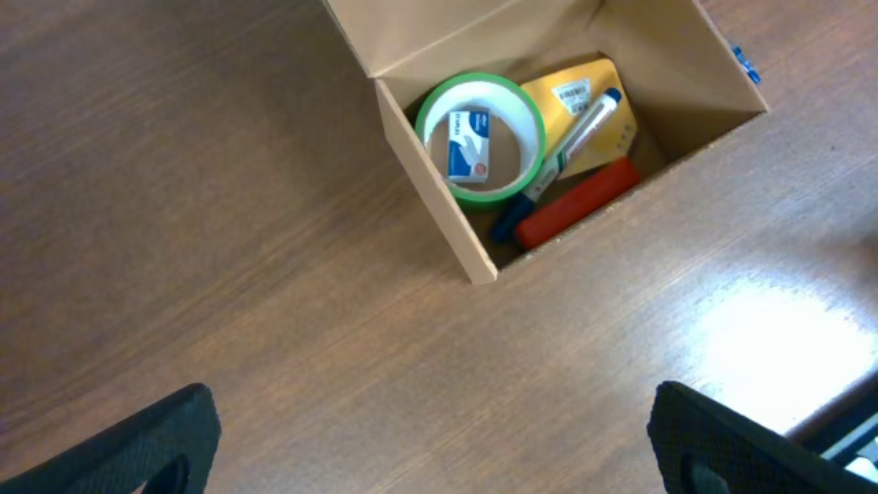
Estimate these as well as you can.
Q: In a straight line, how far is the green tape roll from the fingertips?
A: ~10.2 inches
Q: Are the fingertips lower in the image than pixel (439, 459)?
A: no
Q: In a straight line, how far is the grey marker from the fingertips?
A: ~11.2 inches
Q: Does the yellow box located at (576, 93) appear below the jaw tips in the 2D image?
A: no
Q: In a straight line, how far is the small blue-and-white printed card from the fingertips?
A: ~10.3 inches
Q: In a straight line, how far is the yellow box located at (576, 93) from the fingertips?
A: ~12.1 inches
